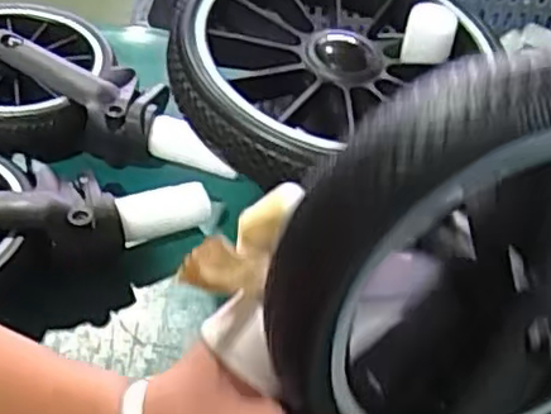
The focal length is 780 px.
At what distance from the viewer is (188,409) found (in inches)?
12.24

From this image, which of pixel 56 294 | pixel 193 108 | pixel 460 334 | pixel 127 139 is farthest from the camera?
pixel 127 139

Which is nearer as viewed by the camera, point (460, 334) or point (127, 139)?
point (460, 334)

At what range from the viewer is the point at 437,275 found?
11.40 inches

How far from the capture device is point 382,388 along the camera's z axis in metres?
0.309

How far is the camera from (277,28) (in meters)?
0.527

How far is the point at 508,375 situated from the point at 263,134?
8.03 inches

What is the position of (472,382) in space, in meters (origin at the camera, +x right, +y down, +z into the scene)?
(0.072, 0.065, 0.303)

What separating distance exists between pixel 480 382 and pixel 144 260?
30.6 centimetres

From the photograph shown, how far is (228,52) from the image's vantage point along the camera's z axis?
0.516 meters

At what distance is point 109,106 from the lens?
575mm

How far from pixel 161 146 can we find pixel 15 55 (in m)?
0.141

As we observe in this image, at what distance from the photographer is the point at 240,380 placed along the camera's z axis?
0.309m

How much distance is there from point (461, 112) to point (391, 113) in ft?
0.073

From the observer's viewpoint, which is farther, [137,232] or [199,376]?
[137,232]

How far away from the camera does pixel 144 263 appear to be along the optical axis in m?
0.557

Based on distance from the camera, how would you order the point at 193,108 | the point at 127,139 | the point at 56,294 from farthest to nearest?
1. the point at 127,139
2. the point at 56,294
3. the point at 193,108

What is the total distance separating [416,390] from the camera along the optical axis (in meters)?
0.307

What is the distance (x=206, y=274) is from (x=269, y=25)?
0.263 metres

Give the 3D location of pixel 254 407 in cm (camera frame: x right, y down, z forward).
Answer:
(-0.8, 7.6, 30.5)

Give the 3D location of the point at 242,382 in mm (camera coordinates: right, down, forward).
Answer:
(-13, 68, 309)

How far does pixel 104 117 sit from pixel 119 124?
1.3 centimetres
